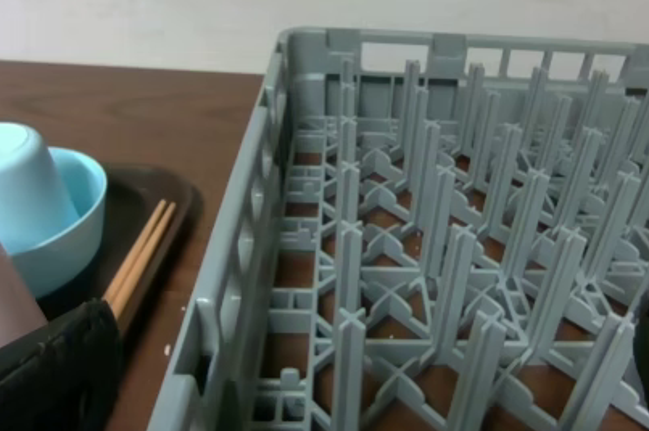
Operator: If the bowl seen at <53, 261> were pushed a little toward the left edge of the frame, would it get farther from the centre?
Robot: yes
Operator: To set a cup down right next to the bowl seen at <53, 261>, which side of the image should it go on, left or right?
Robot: left
